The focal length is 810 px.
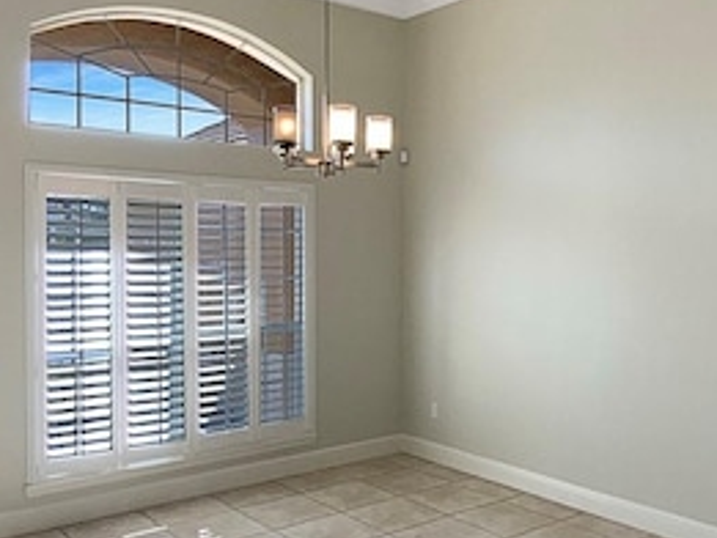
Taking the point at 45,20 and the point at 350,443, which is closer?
the point at 45,20

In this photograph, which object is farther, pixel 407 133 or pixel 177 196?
pixel 407 133

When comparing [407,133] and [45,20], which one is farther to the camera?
[407,133]

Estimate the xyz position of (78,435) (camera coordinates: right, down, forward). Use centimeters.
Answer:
(-167, 102, 482)

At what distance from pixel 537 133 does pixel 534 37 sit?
23.5 inches

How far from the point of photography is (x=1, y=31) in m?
4.73

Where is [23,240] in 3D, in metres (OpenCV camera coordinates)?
(-1.87, -0.12, 4.71)

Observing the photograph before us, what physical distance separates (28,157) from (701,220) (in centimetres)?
370

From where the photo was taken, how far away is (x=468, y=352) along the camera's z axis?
5.84 m

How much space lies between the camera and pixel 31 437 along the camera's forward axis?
4.66 meters

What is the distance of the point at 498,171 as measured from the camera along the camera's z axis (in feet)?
18.5

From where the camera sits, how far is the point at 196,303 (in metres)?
5.29

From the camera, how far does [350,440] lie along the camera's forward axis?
20.1ft

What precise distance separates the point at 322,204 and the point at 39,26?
2.09 m

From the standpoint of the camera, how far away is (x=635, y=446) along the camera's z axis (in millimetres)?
4596

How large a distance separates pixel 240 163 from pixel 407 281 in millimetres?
1624

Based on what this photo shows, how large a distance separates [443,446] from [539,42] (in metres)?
2.87

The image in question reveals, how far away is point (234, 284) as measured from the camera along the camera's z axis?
5495 millimetres

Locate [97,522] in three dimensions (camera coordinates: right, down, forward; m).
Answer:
(-1.58, 1.56, 4.79)

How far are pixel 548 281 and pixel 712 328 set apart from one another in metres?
1.21

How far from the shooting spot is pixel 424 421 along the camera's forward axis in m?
6.22
